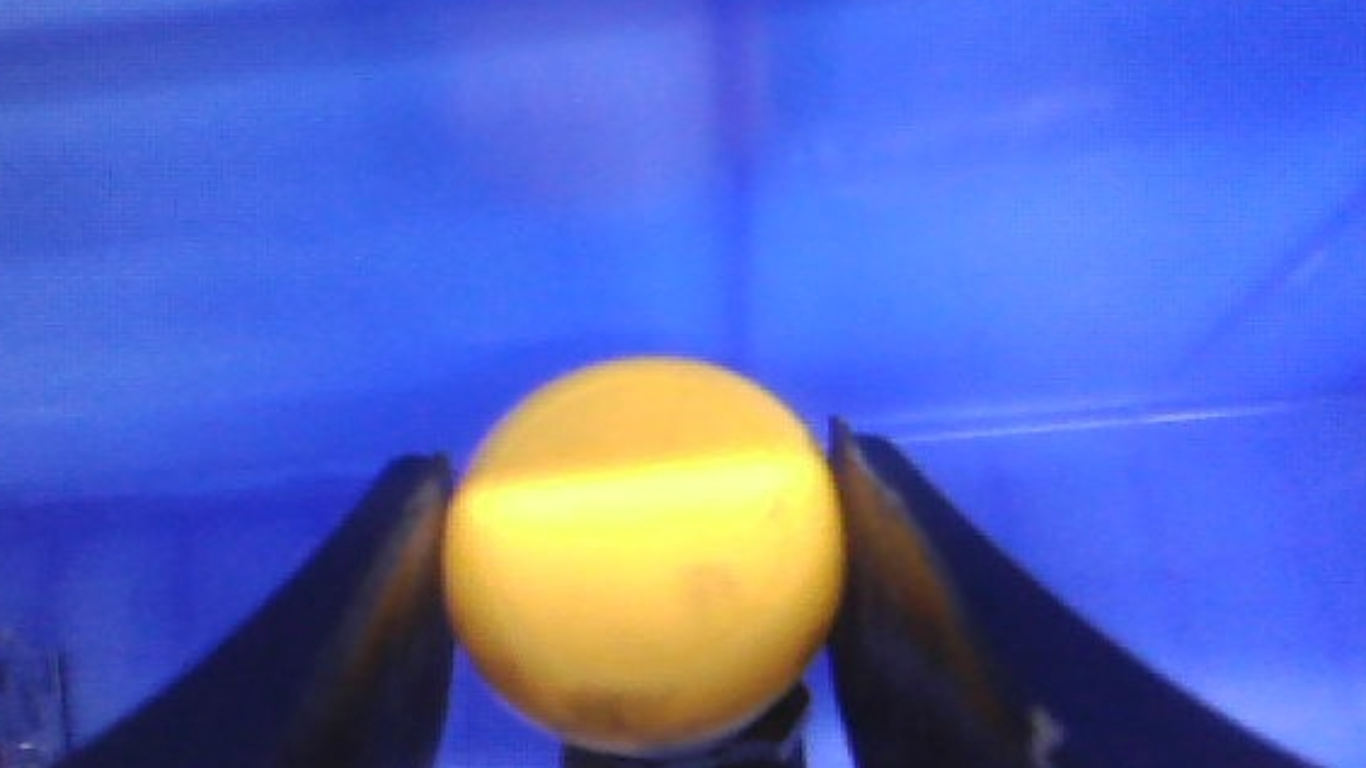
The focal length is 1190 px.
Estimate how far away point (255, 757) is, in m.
0.07
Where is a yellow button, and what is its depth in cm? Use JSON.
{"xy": [643, 563], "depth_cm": 9.3}
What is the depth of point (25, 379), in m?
0.15
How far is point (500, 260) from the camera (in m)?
0.13
